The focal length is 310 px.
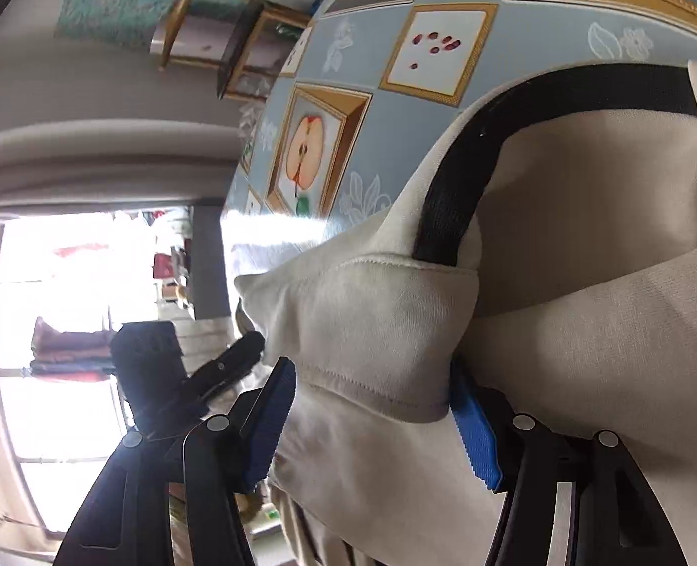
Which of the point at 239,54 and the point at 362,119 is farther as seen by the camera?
the point at 239,54

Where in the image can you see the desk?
[263,219]

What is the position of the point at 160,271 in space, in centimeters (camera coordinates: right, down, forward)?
(-107.2, -7.2, 153.3)

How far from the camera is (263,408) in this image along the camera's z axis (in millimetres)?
89

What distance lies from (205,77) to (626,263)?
1.95 meters

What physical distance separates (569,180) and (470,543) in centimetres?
15.1

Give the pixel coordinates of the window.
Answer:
(59,417)

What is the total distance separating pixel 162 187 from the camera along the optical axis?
4.282ft

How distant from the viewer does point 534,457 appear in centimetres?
5.7

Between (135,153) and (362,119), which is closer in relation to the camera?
(362,119)

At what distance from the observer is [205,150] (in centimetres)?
152.2

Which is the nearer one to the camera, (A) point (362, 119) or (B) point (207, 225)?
(A) point (362, 119)

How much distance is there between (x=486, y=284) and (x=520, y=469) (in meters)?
0.07

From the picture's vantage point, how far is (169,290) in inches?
64.31

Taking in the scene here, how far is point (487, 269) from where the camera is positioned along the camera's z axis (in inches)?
4.02

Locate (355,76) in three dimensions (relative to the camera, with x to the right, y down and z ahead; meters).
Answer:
(0.003, -0.140, 0.178)

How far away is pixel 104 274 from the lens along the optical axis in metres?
1.75

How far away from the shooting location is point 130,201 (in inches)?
48.49

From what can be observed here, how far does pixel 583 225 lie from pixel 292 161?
228 millimetres
